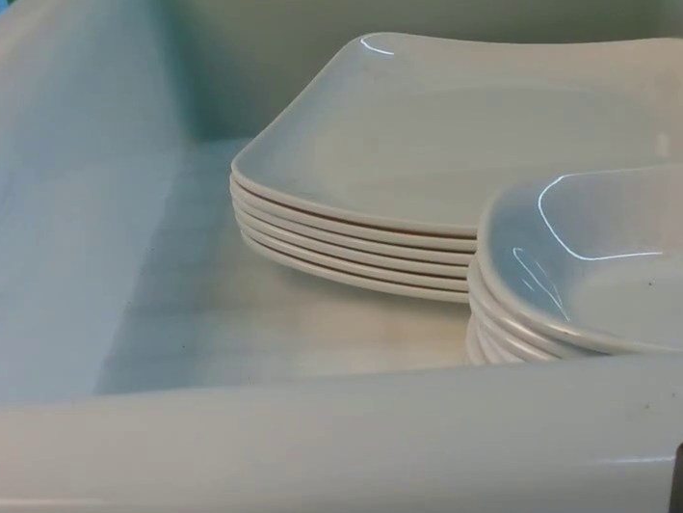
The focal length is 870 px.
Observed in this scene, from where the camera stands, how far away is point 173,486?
13.9 centimetres

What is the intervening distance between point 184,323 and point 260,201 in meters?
0.070

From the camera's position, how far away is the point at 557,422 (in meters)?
0.139

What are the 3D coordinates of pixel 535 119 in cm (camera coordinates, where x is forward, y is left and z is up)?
(49.5, -11.1, 7.9)

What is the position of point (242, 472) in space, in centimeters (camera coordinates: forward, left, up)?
(13.9, 1.6, -3.4)

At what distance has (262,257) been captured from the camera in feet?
1.536

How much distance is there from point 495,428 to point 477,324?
0.414ft

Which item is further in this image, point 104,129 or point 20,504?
point 104,129

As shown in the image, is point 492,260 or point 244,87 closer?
point 492,260

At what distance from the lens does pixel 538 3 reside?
572 millimetres

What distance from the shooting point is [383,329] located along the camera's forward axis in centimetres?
40.3

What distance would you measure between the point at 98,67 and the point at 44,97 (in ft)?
0.239

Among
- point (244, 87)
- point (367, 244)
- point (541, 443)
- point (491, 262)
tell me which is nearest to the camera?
point (541, 443)

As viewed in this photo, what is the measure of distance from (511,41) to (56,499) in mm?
509

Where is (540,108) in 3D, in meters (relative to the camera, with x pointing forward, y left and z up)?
(0.505, -0.117, 0.087)

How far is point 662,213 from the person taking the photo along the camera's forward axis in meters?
0.300

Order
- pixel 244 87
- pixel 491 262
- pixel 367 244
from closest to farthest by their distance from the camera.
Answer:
pixel 491 262, pixel 367 244, pixel 244 87

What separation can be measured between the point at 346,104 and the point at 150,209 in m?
0.127

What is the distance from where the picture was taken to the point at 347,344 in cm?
39.6

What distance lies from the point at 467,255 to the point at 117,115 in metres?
0.212

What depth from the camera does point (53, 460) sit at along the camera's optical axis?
5.74 inches

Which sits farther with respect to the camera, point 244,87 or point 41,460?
point 244,87

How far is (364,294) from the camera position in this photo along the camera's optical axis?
0.429m
